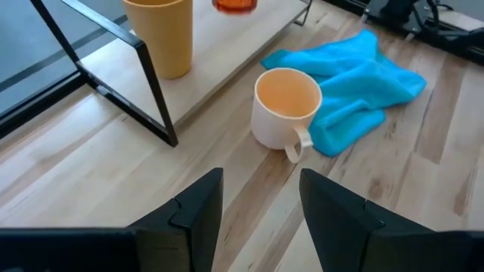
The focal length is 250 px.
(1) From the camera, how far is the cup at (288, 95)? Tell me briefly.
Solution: The cup at (288, 95) is at a depth of 36.1 cm.
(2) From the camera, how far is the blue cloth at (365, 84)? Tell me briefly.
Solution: The blue cloth at (365, 84) is at a depth of 41.2 cm.
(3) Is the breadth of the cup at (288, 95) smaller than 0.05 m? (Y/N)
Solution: N
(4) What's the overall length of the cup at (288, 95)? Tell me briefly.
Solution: The longest side of the cup at (288, 95) is approximately 11.2 cm.
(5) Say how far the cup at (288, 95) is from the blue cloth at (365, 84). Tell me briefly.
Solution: The straight-line distance between the cup at (288, 95) and the blue cloth at (365, 84) is 15.2 cm.
